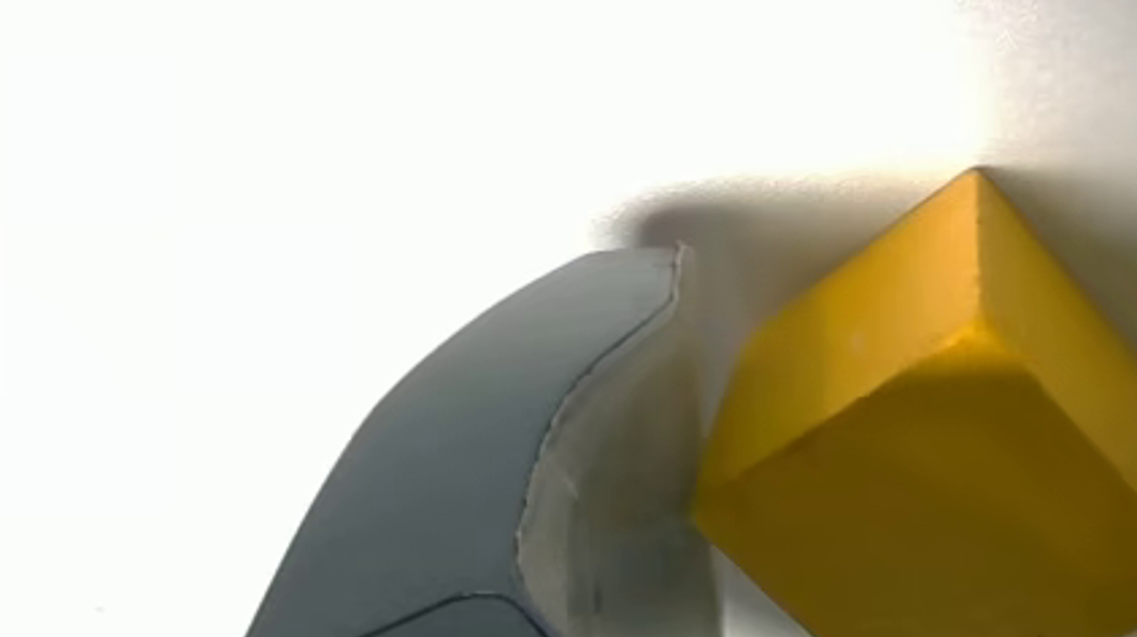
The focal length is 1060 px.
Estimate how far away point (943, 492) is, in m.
0.108
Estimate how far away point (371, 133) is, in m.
0.146
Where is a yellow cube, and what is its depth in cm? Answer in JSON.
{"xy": [946, 473], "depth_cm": 10.7}
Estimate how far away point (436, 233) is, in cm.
15.2
